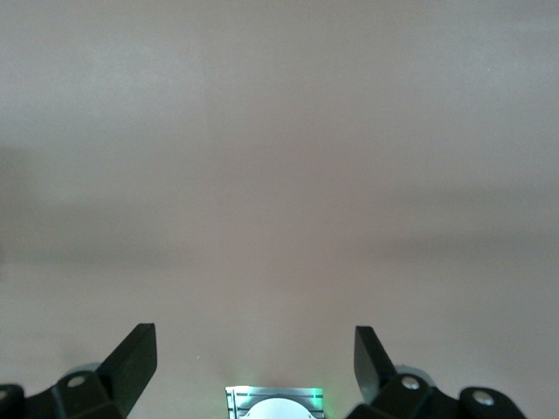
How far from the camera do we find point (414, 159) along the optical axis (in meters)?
0.534

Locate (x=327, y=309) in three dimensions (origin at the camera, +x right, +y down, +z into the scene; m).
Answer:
(0.085, 0.181, 0.618)

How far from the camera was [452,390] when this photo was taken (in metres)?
0.648

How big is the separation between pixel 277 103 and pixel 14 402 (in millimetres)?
488

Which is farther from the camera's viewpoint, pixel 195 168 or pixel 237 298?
pixel 237 298

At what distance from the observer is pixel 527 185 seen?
534 millimetres

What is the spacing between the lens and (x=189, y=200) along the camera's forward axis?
1.897ft

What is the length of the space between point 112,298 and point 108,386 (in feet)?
1.982

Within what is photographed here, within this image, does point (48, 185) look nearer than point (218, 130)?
No

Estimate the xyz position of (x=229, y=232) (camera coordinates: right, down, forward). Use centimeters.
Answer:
(-9.1, 3.8, 59.0)

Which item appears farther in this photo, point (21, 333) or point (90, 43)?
point (21, 333)

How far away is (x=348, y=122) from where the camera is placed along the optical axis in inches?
20.70

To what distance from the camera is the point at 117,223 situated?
1.966 feet

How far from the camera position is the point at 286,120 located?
20.93 inches

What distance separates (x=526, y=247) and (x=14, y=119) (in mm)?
884

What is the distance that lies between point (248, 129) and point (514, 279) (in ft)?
1.710

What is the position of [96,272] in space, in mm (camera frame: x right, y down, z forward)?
(-347, 116, 630)

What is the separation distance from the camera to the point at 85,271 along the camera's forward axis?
63.1 cm

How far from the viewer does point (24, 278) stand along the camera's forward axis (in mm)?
643

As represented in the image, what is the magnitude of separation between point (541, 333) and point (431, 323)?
198 millimetres

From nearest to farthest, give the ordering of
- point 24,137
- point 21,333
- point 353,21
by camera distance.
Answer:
point 353,21 → point 24,137 → point 21,333

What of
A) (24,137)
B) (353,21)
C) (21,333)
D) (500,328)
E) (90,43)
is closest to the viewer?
(353,21)

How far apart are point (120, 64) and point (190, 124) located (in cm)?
14.0
